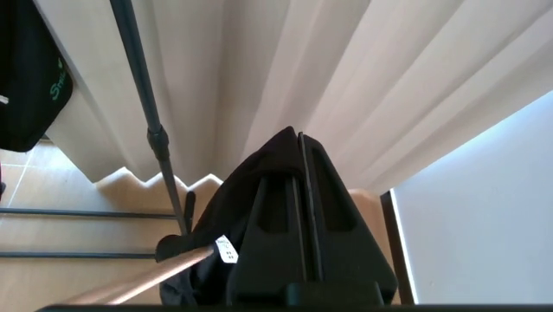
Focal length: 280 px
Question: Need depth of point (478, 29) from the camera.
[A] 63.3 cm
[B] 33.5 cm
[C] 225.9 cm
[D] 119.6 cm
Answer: A

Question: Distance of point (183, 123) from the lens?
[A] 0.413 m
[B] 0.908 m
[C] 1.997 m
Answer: B

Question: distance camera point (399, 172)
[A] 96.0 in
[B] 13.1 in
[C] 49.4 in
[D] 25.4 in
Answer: C

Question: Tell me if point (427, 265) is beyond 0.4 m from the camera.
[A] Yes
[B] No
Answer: A

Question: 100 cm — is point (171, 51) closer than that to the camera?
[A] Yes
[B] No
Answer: A

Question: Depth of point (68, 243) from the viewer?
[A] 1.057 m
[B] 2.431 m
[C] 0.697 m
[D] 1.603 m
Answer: A

